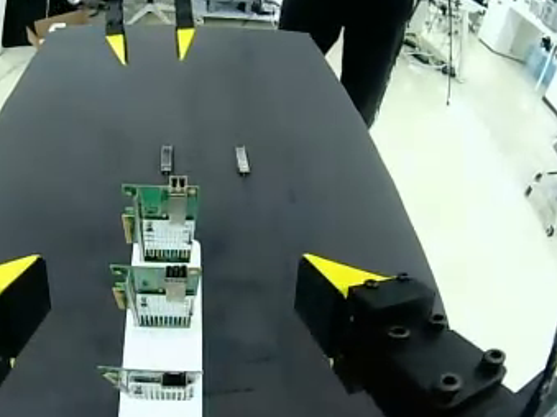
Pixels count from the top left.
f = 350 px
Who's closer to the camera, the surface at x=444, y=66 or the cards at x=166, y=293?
the cards at x=166, y=293
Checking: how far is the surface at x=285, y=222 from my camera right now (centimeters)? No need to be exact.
46 centimeters
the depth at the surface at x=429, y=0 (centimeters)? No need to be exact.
216 centimeters
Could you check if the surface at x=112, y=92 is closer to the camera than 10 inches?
no
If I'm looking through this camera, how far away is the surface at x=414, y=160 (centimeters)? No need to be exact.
190 centimeters
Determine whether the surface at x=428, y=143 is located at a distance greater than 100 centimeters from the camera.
yes
